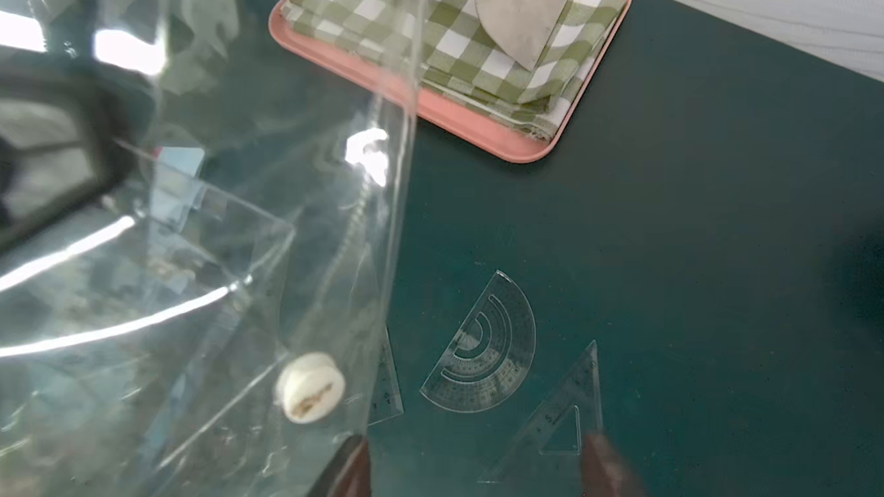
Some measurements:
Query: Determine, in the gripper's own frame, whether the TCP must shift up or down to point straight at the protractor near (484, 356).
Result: down
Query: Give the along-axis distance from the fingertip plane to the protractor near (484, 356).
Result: ~18.4 cm
